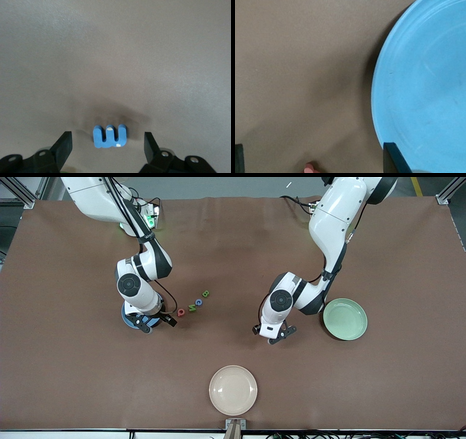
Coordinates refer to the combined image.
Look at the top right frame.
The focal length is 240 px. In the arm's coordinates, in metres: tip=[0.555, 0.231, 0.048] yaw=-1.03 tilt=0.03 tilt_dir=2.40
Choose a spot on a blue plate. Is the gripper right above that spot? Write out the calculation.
Blue plate: at (457, 78)
Spot straight below the gripper: (318, 120)
Error right in the picture: about 0.122 m
Error up in the picture: about 0.038 m
Picture right, in the arm's axes = (cos(yaw), sin(yaw)) = (cos(-1.03), sin(-1.03)) = (0.515, -0.857)
Picture up, in the arm's axes = (-sin(yaw), cos(yaw)) = (0.857, 0.515)
Move = error right * picture right + error up * picture up = 0.122 * (0.515, -0.857) + 0.038 * (0.857, 0.515) = (0.095, -0.085) m
New position = tip + move = (0.555, 0.231) + (0.095, -0.085) = (0.650, 0.146) m
Length of the move = sqrt(0.095^2 + (-0.085)^2) = 0.127 m
Lined up (within 0.02 m)? 0.127 >= 0.02, so no
